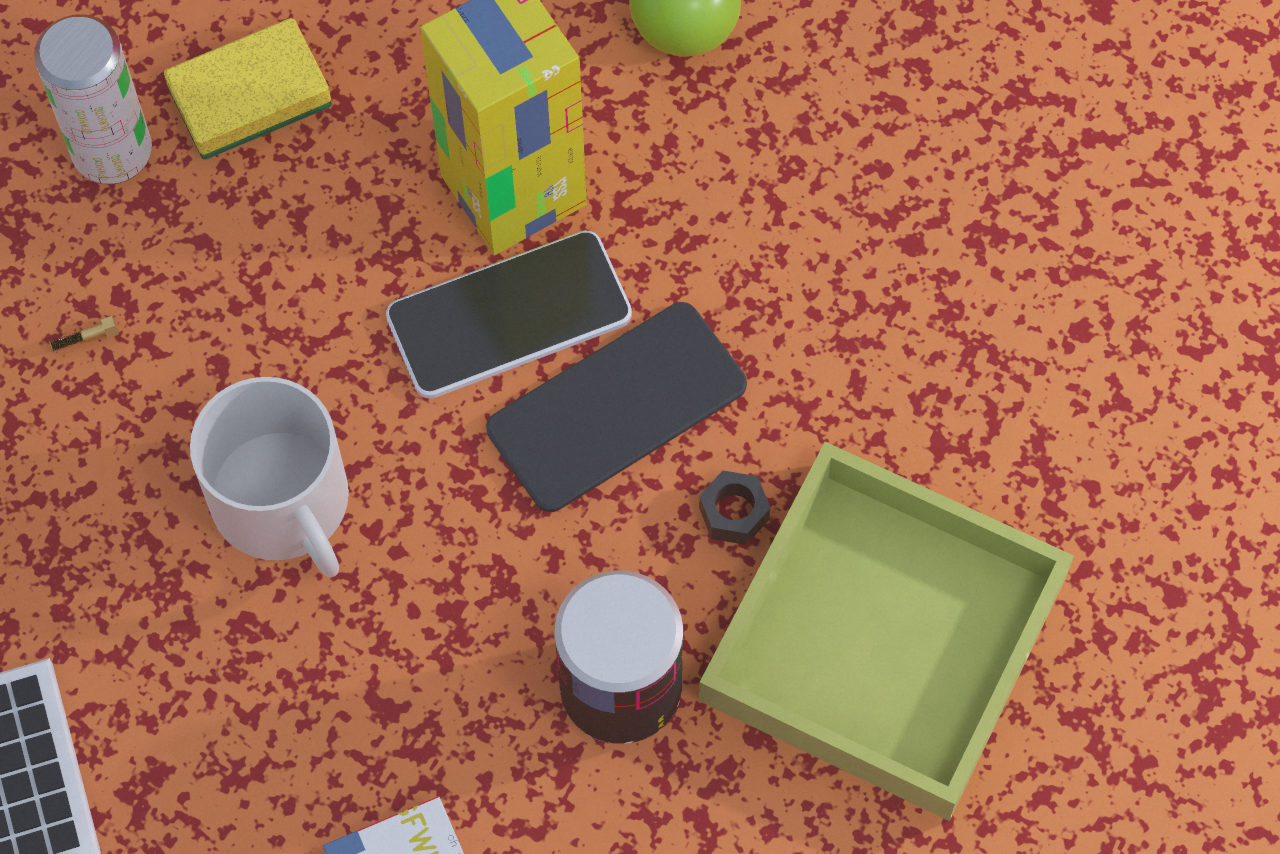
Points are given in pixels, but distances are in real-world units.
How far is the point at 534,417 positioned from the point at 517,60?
0.238 metres

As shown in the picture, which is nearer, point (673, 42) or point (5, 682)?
point (5, 682)

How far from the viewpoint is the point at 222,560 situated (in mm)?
1880

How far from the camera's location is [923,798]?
1.799m

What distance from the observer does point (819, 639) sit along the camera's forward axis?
185.5 centimetres

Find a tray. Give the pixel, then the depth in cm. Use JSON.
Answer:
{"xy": [885, 630], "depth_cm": 185.7}

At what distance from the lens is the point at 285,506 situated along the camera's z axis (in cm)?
180.4

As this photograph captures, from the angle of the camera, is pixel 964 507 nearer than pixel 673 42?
Yes

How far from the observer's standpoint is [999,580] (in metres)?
1.869

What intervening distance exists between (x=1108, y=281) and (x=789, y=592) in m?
0.298

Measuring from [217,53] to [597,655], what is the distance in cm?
51.7

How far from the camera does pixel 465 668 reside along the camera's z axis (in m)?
1.852

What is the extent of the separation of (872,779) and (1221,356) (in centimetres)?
36.3

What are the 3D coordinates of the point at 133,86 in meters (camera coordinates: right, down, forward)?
(-0.320, -0.215, 1.920)

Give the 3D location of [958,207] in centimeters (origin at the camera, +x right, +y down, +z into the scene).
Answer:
(20.7, -14.2, 197.2)

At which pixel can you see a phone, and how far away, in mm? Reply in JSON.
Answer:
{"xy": [508, 314], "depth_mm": 1935}

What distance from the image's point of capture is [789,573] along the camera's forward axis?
1.872m

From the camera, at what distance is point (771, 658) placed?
6.071ft
